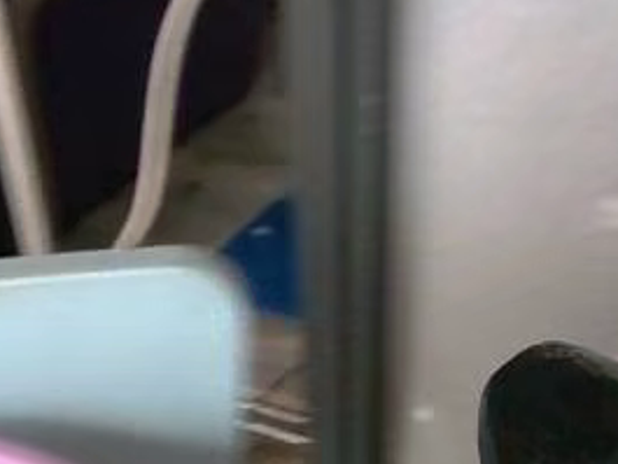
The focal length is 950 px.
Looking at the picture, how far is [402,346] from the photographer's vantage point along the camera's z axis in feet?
3.111

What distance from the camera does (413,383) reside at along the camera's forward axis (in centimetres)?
96.0

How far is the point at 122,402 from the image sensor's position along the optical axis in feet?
1.443

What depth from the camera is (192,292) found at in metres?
0.427

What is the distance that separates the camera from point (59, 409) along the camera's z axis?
1.429 ft

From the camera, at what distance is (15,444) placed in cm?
44.0

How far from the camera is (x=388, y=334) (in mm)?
948

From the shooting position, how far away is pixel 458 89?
826 millimetres

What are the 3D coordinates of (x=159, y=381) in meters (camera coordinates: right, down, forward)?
(-0.070, 0.070, 0.439)

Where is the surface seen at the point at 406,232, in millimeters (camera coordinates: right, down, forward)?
(87, 2, 902)

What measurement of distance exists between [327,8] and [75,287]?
430 millimetres

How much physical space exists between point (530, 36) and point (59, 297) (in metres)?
0.486

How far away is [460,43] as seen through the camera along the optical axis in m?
0.808

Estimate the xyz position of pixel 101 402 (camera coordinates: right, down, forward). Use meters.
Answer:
(-0.098, 0.081, 0.438)
